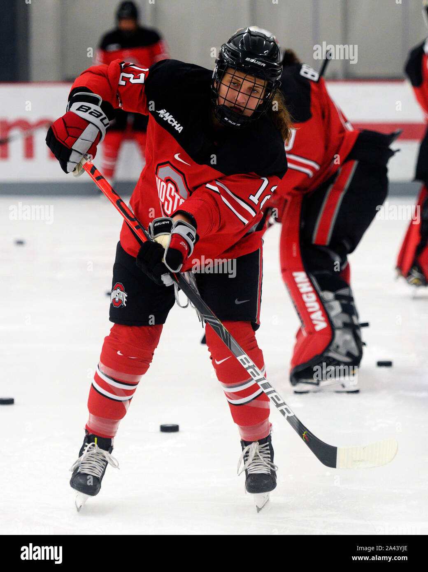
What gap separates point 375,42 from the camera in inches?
656

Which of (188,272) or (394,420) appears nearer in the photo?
(188,272)

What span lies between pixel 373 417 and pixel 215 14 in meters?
12.4

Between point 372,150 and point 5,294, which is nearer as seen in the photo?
point 372,150

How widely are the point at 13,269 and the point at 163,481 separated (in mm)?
5600

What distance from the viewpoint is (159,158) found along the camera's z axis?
146 inches

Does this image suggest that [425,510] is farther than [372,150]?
No

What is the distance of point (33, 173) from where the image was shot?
52.5 ft

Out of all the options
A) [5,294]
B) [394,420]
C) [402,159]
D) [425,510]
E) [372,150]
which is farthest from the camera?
[402,159]

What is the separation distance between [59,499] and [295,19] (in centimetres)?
1347

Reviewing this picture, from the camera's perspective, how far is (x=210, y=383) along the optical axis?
217 inches

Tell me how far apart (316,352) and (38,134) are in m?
10.6

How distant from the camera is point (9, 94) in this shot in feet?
51.9

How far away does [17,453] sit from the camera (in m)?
4.20

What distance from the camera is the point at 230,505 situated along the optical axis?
11.9ft

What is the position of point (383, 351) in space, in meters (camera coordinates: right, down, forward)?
(0.63, 0.24, 6.36)

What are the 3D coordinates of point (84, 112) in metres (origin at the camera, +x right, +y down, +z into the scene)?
(-0.28, -0.37, 3.68)

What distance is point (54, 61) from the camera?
1711 centimetres

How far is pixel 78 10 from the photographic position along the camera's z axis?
1720 centimetres

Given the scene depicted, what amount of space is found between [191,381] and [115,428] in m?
1.81

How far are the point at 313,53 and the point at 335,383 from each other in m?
11.5

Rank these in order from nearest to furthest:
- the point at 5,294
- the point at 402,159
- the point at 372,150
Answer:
the point at 372,150 → the point at 5,294 → the point at 402,159
